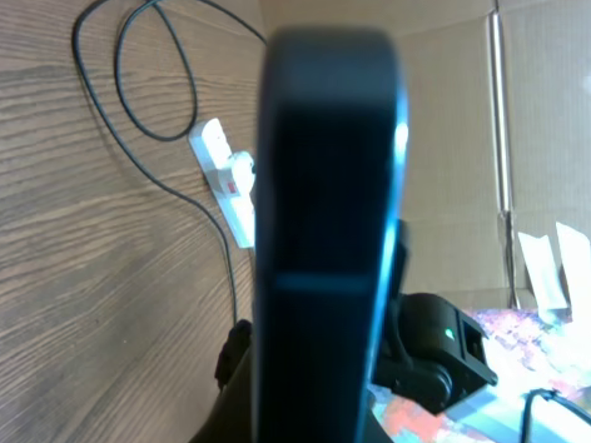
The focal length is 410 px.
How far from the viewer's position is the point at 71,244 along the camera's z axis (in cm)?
34.2

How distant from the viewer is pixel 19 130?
1.004 ft

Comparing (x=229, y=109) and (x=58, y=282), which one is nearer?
(x=58, y=282)

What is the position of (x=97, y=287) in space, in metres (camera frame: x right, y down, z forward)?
(-0.182, 0.060, 0.363)

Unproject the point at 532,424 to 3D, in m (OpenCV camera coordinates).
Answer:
(0.182, 0.157, 0.318)

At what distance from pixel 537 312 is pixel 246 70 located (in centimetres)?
78.7

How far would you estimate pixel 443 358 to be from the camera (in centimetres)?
29.5

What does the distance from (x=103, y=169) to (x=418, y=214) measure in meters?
0.679

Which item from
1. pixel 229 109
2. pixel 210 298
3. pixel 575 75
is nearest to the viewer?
pixel 210 298

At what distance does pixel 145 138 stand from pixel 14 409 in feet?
0.947

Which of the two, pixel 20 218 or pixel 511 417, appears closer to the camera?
pixel 20 218

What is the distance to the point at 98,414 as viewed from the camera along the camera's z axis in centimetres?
34.9

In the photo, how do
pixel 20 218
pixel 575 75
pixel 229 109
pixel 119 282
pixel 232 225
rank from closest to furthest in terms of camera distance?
pixel 20 218
pixel 119 282
pixel 232 225
pixel 229 109
pixel 575 75

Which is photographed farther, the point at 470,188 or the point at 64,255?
the point at 470,188

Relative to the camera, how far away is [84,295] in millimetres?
349

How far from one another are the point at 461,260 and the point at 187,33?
0.707m

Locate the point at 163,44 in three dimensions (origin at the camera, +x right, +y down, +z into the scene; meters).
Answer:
(-0.167, -0.224, 0.505)

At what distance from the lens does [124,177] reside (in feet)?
1.358

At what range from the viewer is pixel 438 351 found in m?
0.295

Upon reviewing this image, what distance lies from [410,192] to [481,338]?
0.584 meters

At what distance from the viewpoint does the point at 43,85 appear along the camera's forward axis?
33.0 centimetres

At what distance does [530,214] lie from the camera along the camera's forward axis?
83.4 centimetres

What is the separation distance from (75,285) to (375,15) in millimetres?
730
